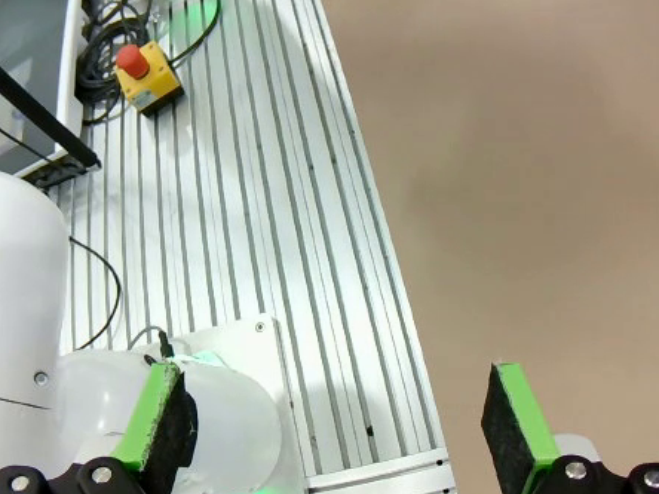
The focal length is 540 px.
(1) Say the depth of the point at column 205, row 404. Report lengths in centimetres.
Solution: 42.6cm
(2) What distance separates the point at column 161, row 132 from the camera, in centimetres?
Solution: 73.9cm
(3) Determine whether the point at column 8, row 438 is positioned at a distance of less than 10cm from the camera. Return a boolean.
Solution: false
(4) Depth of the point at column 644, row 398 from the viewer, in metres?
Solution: 0.334m
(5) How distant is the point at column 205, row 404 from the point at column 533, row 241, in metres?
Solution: 0.297m
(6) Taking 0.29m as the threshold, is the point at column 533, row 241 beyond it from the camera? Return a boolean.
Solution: true
